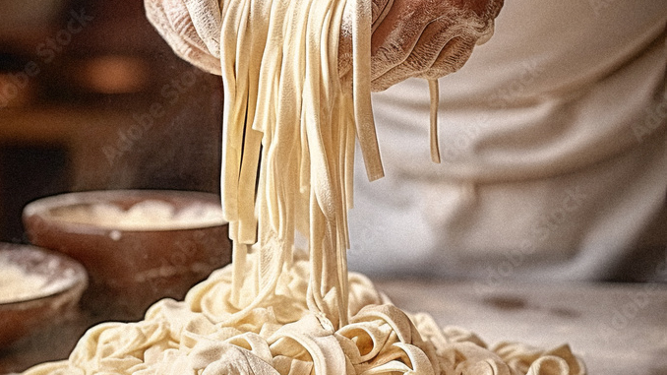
Report the depth value at the brown ceramic bowl seen at (x=132, y=250). In feet, please. Reply in plain English.
Answer: Somewhere near 3.9 feet.
How far is the pile of pasta from me, looking through this camera? In feet, please. Reply in plain English.
Answer: About 3.2 feet.
What distance separates the pile of pasta seen at (x=304, y=321) from the point at (x=417, y=216)? In feet, please. Reply in plain English.
Answer: Looks like 1.2 feet.
Can you tell how far the point at (x=478, y=266) is from the camera? In feet, please. Reply in plain English.
Answer: The depth is 4.4 feet.
How far away does the point at (x=417, y=216) sit from the point where this was shot? In feet, please. Reply in plain English.
Answer: Approximately 4.4 feet.
How far away does the point at (x=502, y=178) sit from the point where this was shot? In feet, please. Reply in plain English.
Answer: The camera is 4.3 feet from the point at (x=502, y=178).
What depth would a depth sensor at the camera report for the point at (x=486, y=192)? In feet, please. Reply in plain English.
Answer: 4.3 feet, roughly.
